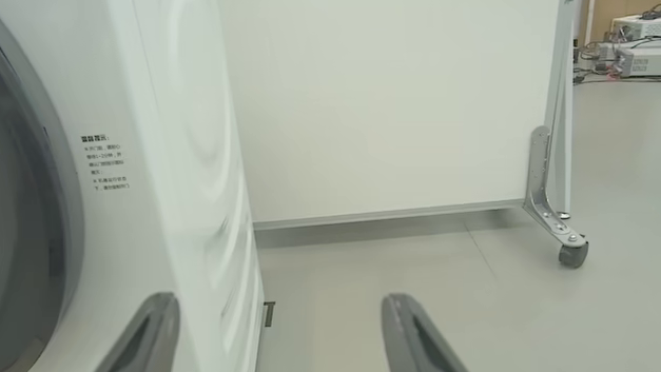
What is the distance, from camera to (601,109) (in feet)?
6.815

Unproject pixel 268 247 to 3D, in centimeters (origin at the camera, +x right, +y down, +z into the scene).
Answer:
(-14.9, 14.0, 122.2)

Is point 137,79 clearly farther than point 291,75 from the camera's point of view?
No

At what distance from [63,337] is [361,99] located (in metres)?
0.752

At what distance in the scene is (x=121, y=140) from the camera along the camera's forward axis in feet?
1.295

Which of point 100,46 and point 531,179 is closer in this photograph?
point 100,46

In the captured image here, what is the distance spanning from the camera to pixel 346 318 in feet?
3.092

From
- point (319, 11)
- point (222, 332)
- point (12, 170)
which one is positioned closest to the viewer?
point (12, 170)

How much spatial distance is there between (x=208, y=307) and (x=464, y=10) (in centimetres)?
74.9

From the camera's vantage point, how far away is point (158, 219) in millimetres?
419

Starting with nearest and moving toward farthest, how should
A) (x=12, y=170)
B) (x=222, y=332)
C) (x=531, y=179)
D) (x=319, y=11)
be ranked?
(x=12, y=170) → (x=222, y=332) → (x=319, y=11) → (x=531, y=179)

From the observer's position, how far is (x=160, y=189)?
16.47 inches

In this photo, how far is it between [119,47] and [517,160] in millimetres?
931

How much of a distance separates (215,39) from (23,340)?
0.488 m

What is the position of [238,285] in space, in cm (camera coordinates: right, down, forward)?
(-12.8, 13.4, 70.4)

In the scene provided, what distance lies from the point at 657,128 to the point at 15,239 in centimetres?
194.1

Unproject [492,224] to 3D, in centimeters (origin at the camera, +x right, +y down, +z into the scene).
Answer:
(36.7, 9.3, 125.7)

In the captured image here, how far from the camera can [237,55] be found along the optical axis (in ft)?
3.332

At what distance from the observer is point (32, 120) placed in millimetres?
362

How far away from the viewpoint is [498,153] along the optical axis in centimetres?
113.5

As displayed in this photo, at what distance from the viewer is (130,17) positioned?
39.7cm

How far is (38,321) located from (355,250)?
33.40 inches
